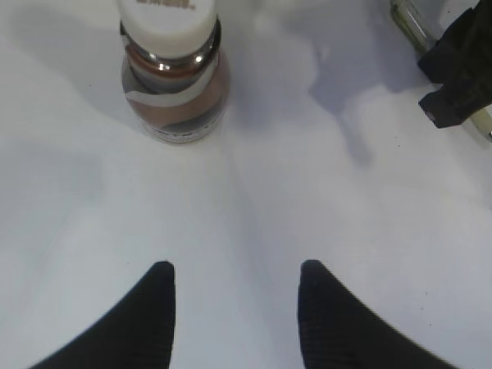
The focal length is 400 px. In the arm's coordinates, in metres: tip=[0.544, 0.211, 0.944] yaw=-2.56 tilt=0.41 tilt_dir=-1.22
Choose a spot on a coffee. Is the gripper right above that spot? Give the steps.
Coffee: at (173, 69)
Where the gripper would land: (209, 234)
Offset right in the image: about -0.022 m
Offset up in the image: about 0.076 m
Image right, in the arm's axes = (cos(yaw), sin(yaw)) = (cos(-2.56), sin(-2.56)) = (-0.836, -0.549)
Image up, in the arm's axes = (-sin(yaw), cos(yaw)) = (0.549, -0.836)
Move = offset right * image right + offset up * image up = -0.022 * (-0.836, -0.549) + 0.076 * (0.549, -0.836) = (0.060, -0.051) m
Goal = tip + move = (0.544, 0.211) + (0.060, -0.051) = (0.604, 0.160) m
Length of the move = sqrt(0.060^2 + (-0.051)^2) = 0.079 m
Lined up (within 0.02 m)? 0.079 >= 0.02, so no
